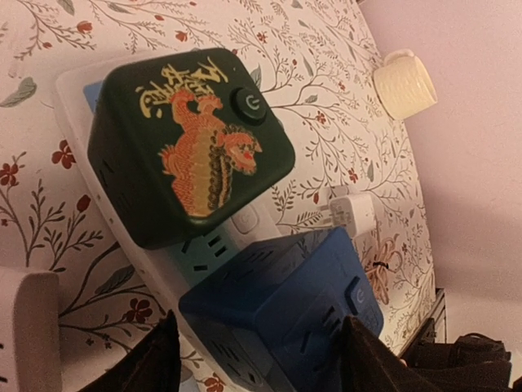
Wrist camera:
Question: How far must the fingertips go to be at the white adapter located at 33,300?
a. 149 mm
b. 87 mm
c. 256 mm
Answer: b

